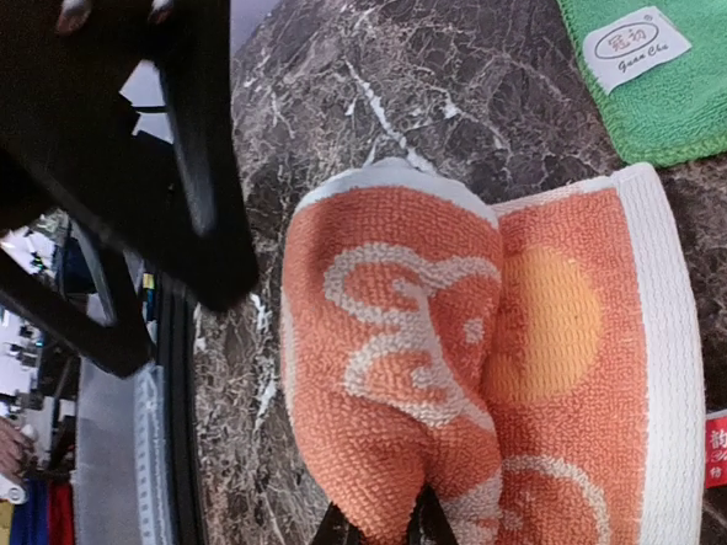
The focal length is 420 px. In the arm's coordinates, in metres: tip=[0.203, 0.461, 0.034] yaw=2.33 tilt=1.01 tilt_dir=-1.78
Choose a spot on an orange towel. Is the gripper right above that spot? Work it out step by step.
Orange towel: pixel (476, 350)
Spot straight below the gripper: (452, 491)
Error right in the image ≈ 0.022 m
Error up in the image ≈ 0.037 m
Image right, in the arm's axes = (cos(yaw), sin(yaw)) = (cos(2.33), sin(2.33)) = (-0.688, 0.725)
Image up, in the arm's axes = (-sin(yaw), cos(yaw)) = (-0.725, -0.688)
Move = error right · image right + error up · image up = 0.022 · (-0.688, 0.725) + 0.037 · (-0.725, -0.688) = (-0.042, -0.010) m
Goal = tip + move = (0.203, 0.461) + (-0.042, -0.010) = (0.161, 0.451) m
Length of the move = √((-0.042)² + (-0.010)²) = 0.043 m
Lined up (within 0.02 m)? 0.043 ≥ 0.02, so no
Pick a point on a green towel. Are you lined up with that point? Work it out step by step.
Green towel: pixel (717, 100)
Spot straight below the gripper: (452, 491)
Error right in the image ≈ 0.097 m
Error up in the image ≈ 0.094 m
Image right, in the arm's axes = (cos(yaw), sin(yaw)) = (cos(2.33), sin(2.33)) = (-0.688, 0.725)
Image up, in the arm's axes = (-sin(yaw), cos(yaw)) = (-0.725, -0.688)
Move = error right · image right + error up · image up = 0.097 · (-0.688, 0.725) + 0.094 · (-0.725, -0.688) = (-0.135, 0.006) m
Goal = tip + move = (0.203, 0.461) + (-0.135, 0.006) = (0.068, 0.467) m
Length of the move = √((-0.135)² + 0.006²) = 0.135 m
Lined up (within 0.02 m)? 0.135 ≥ 0.02, so no
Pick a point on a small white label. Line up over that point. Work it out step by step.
Small white label: pixel (621, 51)
Spot straight below the gripper: (452, 491)
Error right in the image ≈ 0.077 m
Error up in the image ≈ 0.125 m
Image right, in the arm's axes = (cos(yaw), sin(yaw)) = (cos(2.33), sin(2.33)) = (-0.688, 0.725)
Image up, in the arm's axes = (-sin(yaw), cos(yaw)) = (-0.725, -0.688)
Move = error right · image right + error up · image up = 0.077 · (-0.688, 0.725) + 0.125 · (-0.725, -0.688) = (-0.144, -0.030) m
Goal = tip + move = (0.203, 0.461) + (-0.144, -0.030) = (0.059, 0.431) m
Length of the move = √((-0.144)² + (-0.030)²) = 0.147 m
Lined up already (within 0.02 m)? 0.147 ≥ 0.02, so no
